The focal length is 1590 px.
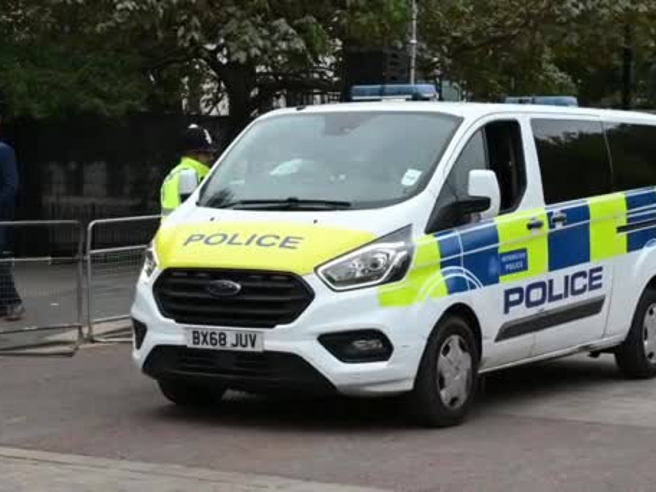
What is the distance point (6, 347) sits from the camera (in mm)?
13144

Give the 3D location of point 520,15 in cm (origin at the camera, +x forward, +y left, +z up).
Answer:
(2403, -289, 348)

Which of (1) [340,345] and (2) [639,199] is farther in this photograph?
(2) [639,199]

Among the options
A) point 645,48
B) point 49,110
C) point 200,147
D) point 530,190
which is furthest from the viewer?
point 645,48

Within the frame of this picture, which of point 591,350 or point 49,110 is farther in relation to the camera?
point 49,110

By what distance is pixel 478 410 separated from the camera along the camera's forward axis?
10.3m

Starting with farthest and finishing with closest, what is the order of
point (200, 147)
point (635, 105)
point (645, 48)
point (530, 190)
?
point (635, 105)
point (645, 48)
point (200, 147)
point (530, 190)

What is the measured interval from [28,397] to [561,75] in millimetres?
17697

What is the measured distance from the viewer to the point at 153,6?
68.2ft

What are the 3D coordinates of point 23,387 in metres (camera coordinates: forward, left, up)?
(11.18, 2.15, -1.00)

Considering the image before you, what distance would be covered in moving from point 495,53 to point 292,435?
1604cm

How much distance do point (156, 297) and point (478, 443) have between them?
6.86 ft

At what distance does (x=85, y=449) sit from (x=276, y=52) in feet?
43.0

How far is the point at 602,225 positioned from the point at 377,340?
9.21ft

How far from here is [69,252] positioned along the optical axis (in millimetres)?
13546

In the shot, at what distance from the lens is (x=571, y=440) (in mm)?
9200

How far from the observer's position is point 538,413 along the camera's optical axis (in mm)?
10253

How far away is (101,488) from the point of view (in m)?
7.63

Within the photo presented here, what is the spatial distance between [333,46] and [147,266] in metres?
13.5

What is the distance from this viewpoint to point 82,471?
26.5 ft

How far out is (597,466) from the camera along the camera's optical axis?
331 inches

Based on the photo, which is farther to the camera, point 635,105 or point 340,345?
point 635,105

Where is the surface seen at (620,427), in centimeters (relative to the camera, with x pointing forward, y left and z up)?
(969, -177, -110)
